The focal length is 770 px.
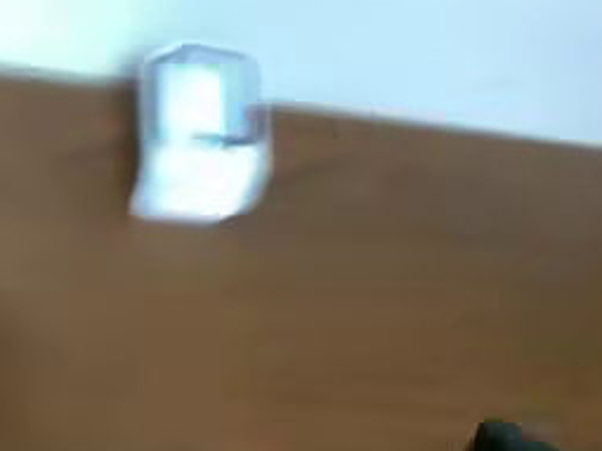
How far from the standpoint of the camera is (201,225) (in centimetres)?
61.3

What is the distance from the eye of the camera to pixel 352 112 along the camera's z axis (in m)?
0.799

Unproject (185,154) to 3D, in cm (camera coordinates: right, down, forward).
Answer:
(-8.7, -5.3, 56.3)

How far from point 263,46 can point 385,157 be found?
0.171m

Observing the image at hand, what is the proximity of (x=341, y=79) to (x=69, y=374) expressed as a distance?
407 mm

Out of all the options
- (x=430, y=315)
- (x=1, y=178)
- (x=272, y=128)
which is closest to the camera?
(x=1, y=178)

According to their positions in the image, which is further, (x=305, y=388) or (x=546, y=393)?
(x=546, y=393)

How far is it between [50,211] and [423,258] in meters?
0.330

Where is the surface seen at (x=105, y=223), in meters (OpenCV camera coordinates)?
(-0.150, -0.002, 0.571)

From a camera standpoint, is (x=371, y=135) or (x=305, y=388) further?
(x=371, y=135)

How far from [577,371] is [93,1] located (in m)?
0.508

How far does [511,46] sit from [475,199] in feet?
0.501

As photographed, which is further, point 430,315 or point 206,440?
point 430,315

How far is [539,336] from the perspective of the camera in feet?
2.335

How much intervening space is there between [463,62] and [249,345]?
0.386m

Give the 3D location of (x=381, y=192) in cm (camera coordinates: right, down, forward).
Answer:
(7.0, -3.2, 74.0)

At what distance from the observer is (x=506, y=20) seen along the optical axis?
29.78 inches

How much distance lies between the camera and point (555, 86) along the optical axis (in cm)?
85.9

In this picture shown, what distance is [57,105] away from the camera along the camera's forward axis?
2.049ft

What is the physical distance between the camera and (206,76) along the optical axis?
0.605m

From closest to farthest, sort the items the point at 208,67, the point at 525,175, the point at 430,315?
the point at 208,67
the point at 430,315
the point at 525,175

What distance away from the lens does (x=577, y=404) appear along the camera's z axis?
0.677m

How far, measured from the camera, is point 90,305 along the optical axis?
52.1 centimetres
